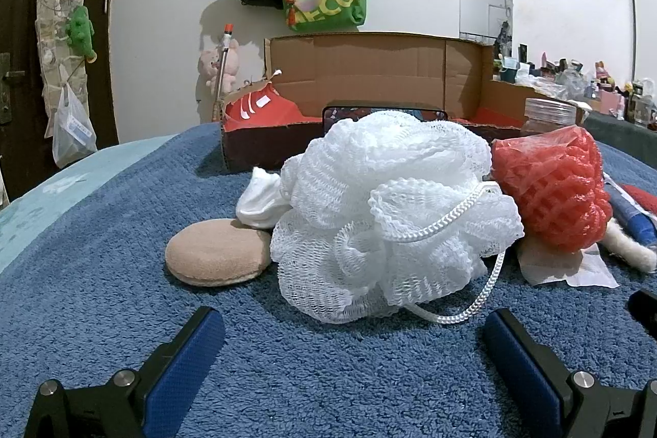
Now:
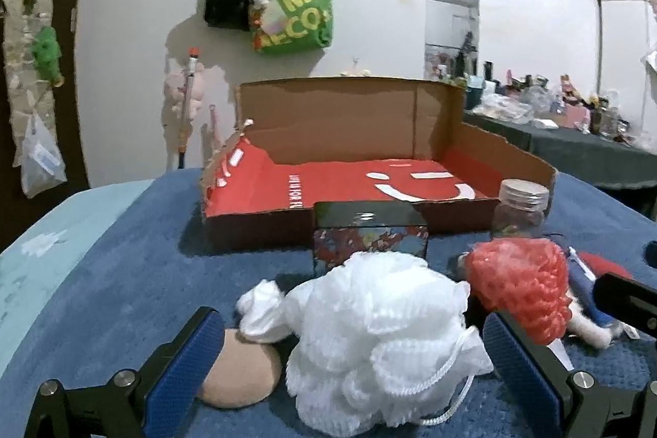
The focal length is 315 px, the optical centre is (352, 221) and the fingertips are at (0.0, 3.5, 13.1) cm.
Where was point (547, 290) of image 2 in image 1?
[580, 163]
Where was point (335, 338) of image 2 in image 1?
[330, 183]
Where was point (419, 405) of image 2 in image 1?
[429, 272]
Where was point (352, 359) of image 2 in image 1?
[348, 208]
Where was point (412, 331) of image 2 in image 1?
[421, 169]
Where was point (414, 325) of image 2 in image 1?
[423, 161]
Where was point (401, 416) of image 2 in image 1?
[405, 290]
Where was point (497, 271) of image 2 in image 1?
[522, 152]
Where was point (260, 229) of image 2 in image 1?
[277, 145]
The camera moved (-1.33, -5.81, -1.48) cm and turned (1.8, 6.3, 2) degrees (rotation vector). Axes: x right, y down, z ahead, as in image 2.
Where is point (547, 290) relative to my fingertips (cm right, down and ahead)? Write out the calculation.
In image 1: (580, 163)
Lens distortion: too large to triangulate
Depth ≈ 13.3 cm
Right of the camera ≈ 9.8 cm
Down from the camera ≈ 3.5 cm
Offset = (right, down, depth) - fingertips = (9.8, 3.5, 13.3) - (0.0, 3.5, 13.1) = (9.8, 0.0, 0.2) cm
Between the fingers? no
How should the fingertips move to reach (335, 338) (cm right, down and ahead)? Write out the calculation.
In image 1: (330, 183)
Lens distortion: small
Corrected for the turn = (330, 183) rotated by (-1.8, -6.3, -2) degrees = (294, 194)
Shift in y = 194 - 338 = -144 px
Pixels from centre = 194 - 221 = -27 px
Depth = (focal length · move down - pixels from centre · move ahead) / shift = (315 · (-5.81) - (-27) · (-1.48)) / (-144) = (-1830.15 - 39.96) / (-144) = -1870.11 / (-144) = 13.0 cm
Right of the camera ≈ -0.7 cm
Down from the camera ≈ 5.1 cm
Offset = (right, down, depth) - fingertips = (-0.7, 5.1, 13.0) - (0.0, 3.5, 13.1) = (-0.7, 1.6, -0.1) cm
Between the fingers? maybe
